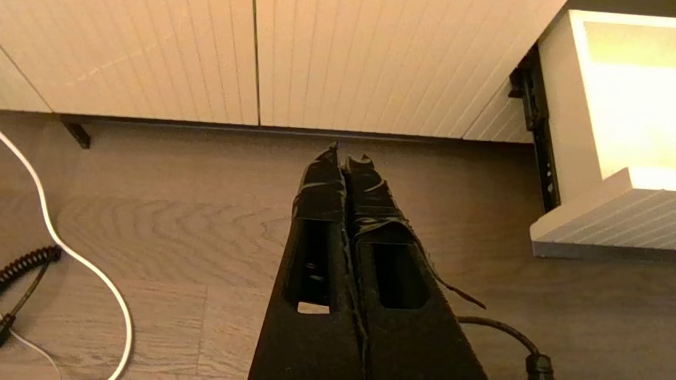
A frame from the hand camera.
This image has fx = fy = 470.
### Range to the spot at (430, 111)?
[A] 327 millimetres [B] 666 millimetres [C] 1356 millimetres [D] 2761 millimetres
B

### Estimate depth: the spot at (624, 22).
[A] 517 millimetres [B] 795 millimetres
A

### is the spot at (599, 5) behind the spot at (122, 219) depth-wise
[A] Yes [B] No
B

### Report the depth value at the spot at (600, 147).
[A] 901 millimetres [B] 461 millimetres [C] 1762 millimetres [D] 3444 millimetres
B

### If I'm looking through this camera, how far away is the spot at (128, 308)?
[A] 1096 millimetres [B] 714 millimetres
B

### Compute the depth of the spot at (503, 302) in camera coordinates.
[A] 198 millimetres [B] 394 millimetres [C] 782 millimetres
C

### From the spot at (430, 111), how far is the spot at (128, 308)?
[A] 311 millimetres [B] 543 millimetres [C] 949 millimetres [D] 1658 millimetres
B

